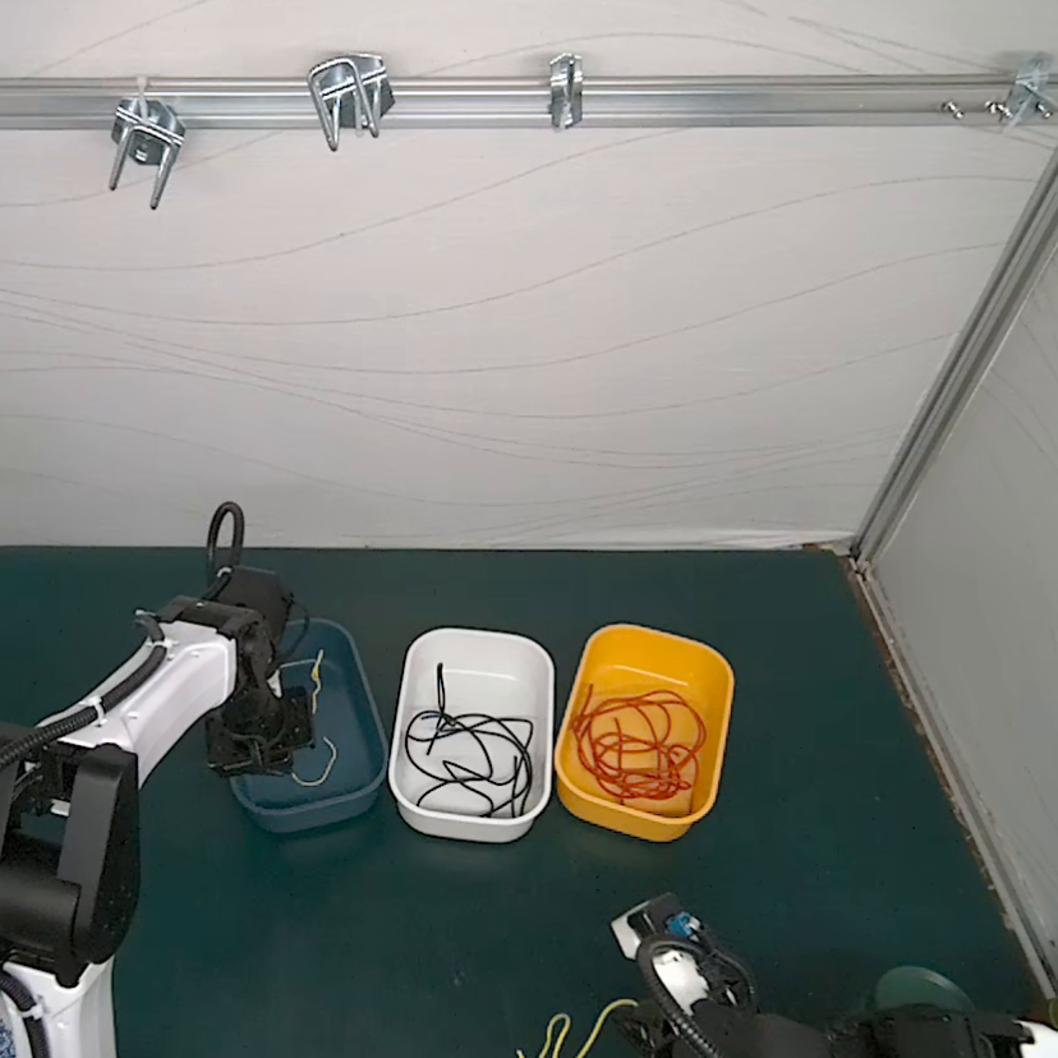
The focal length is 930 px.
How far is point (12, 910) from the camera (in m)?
0.52
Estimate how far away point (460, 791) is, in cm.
99.7
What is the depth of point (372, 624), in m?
1.07
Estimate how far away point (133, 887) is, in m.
0.55
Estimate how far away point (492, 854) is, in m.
0.97
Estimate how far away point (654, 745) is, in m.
1.03
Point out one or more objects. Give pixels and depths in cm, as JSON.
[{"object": "red cables in yellow bin", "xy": [645, 744], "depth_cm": 104.4}, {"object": "black cable", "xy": [484, 760], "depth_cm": 102.9}, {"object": "yellow cable on mat", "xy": [574, 1017], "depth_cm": 69.9}, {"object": "yellow plastic bin", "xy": [642, 743], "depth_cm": 104.5}, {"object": "white plastic bin", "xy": [475, 711], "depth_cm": 106.4}]
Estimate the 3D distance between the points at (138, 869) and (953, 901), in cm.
81.3
